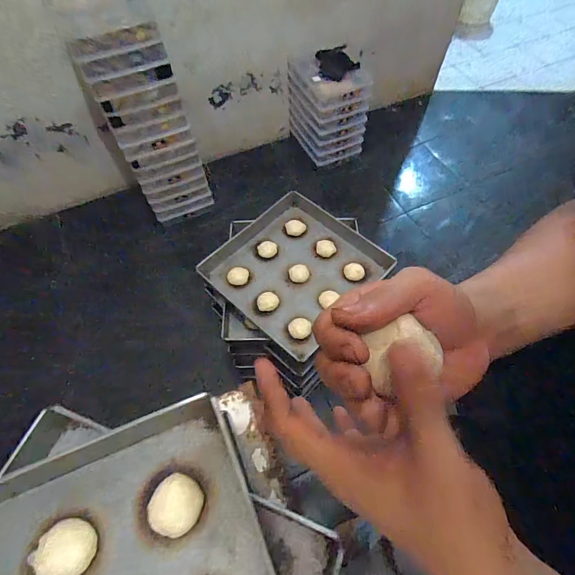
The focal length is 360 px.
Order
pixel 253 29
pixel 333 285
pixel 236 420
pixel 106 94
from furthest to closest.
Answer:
pixel 253 29, pixel 106 94, pixel 333 285, pixel 236 420

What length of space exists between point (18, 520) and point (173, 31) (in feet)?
5.128

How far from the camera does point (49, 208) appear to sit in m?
1.879

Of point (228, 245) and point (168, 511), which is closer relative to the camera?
point (168, 511)

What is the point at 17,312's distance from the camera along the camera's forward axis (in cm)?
166.2

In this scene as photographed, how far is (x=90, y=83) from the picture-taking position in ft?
3.696

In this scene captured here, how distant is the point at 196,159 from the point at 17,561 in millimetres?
1403

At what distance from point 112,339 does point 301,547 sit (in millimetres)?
1494

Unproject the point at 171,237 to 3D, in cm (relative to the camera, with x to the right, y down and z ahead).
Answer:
(-61.8, -27.3, 192.8)

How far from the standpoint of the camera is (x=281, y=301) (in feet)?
3.353

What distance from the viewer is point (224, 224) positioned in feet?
6.588

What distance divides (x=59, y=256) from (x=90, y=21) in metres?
1.020

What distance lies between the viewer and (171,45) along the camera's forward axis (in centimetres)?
144.0

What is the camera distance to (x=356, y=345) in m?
0.183

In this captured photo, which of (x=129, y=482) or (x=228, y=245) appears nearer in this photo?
(x=129, y=482)

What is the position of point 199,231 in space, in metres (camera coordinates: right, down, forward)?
(-0.480, -0.312, 1.971)

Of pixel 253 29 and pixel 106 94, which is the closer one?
pixel 106 94

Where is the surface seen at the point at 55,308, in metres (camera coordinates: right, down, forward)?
(-1.081, 0.091, 1.708)

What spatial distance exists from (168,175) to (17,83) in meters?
0.634

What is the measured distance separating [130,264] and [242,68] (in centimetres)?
112.5

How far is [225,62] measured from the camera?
62.00 inches

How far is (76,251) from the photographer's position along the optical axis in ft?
5.866

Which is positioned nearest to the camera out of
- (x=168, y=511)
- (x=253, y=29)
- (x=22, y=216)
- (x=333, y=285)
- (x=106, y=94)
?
(x=168, y=511)
